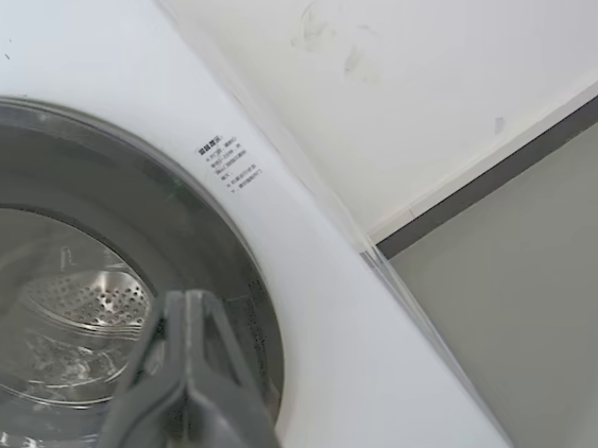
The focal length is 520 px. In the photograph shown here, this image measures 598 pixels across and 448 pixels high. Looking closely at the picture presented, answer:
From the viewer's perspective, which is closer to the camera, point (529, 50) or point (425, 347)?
point (425, 347)

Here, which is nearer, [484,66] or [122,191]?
[122,191]

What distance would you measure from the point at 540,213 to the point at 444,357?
553 millimetres

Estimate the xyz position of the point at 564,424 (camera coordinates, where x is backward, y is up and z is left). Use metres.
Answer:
(-0.669, -0.236, -0.306)

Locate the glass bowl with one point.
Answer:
(0, 327)

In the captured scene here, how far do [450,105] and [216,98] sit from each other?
2.479 ft

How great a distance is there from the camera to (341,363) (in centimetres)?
51.1

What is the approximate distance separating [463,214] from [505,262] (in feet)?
0.66

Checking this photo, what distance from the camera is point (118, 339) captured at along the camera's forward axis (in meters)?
0.52

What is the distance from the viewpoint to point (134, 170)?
0.37 m

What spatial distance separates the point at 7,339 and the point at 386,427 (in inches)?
16.10

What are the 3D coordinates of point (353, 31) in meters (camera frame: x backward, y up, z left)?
(-1.005, 0.338, -0.087)

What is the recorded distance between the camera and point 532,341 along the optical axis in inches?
31.31

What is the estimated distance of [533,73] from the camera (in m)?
1.07

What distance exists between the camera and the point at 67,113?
0.36 meters

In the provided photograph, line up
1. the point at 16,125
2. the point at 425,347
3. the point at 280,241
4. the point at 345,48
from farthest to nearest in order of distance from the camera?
the point at 345,48 > the point at 425,347 > the point at 280,241 > the point at 16,125

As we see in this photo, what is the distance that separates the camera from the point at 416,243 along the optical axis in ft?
3.81

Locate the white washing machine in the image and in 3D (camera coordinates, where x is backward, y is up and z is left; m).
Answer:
(349, 327), at (-0.497, -0.095, -0.045)

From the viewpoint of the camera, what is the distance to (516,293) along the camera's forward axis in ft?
2.90
